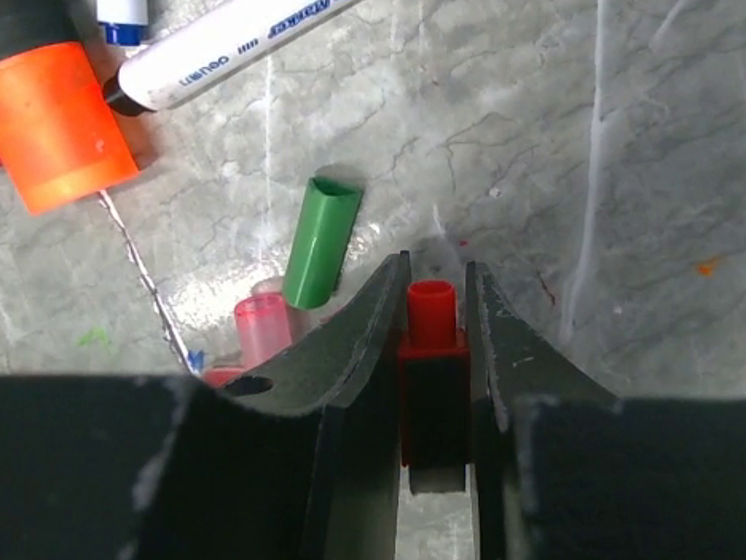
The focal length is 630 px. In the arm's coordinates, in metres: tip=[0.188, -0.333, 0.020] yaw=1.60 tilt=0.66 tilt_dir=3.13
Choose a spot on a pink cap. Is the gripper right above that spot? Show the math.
Pink cap: at (263, 319)
Spot straight below the gripper: (443, 274)
Error right in the picture ≈ -0.044 m
Error up in the picture ≈ -0.013 m
Picture right, in the arm's axes = (cos(yaw), sin(yaw)) = (cos(1.60), sin(1.60)) = (-0.029, 1.000)
Picture up, in the arm's axes = (-sin(yaw), cos(yaw)) = (-1.000, -0.029)
Move = error right × picture right + error up × picture up = -0.044 × (-0.029, 1.000) + (-0.013) × (-1.000, -0.029) = (0.014, -0.044) m
Target = tip + move = (0.188, -0.333) + (0.014, -0.044) = (0.202, -0.377) m
Distance to move = √(0.014² + (-0.044)²) = 0.046 m
Lined up (within 0.02 m)? 0.046 ≥ 0.02, so no
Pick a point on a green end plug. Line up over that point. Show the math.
Green end plug: at (330, 208)
Spot straight below the gripper: (443, 274)
Error right in the picture ≈ -0.026 m
Error up in the picture ≈ 0.017 m
Picture right, in the arm's axes = (cos(yaw), sin(yaw)) = (cos(1.60), sin(1.60)) = (-0.029, 1.000)
Picture up, in the arm's axes = (-sin(yaw), cos(yaw)) = (-1.000, -0.029)
Move = error right × picture right + error up × picture up = -0.026 × (-0.029, 1.000) + 0.017 × (-1.000, -0.029) = (-0.016, -0.026) m
Target = tip + move = (0.188, -0.333) + (-0.016, -0.026) = (0.172, -0.359) m
Distance to move = √((-0.016)² + (-0.026)²) = 0.031 m
Lined up before moving (within 0.02 m)? 0.031 ≥ 0.02, so no
